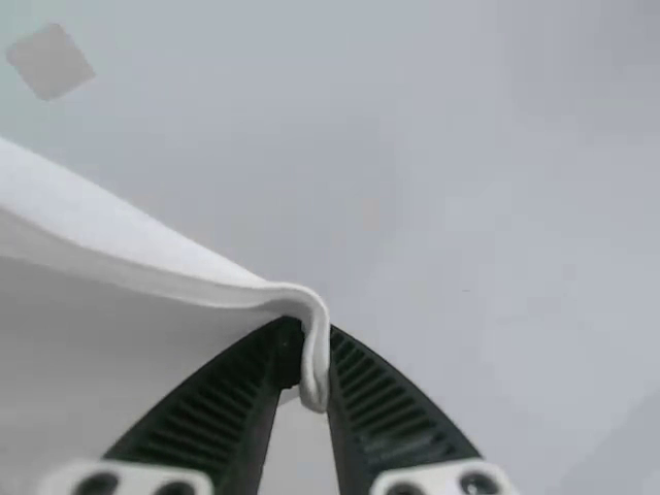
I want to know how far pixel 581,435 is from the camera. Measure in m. The depth is 0.309 m.
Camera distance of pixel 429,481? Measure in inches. Roughly 2.9 in.
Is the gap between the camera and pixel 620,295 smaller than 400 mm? Yes.
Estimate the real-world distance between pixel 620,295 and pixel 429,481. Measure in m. It's about 0.287 m.
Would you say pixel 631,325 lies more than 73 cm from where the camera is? No.
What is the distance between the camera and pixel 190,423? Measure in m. 0.088 m, roughly.
